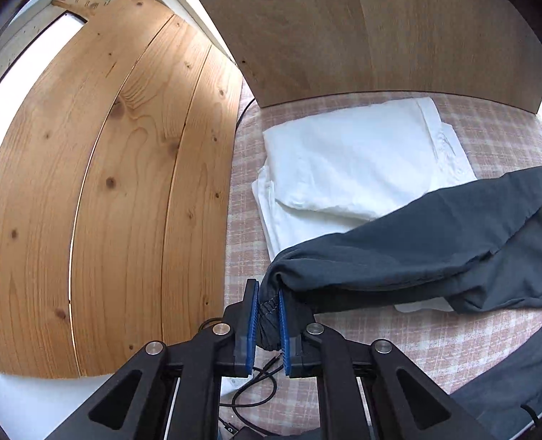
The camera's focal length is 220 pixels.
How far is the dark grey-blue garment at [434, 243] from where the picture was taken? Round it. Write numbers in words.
six inches
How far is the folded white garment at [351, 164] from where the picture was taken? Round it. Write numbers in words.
eleven inches
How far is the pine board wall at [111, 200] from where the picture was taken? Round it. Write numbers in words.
six inches
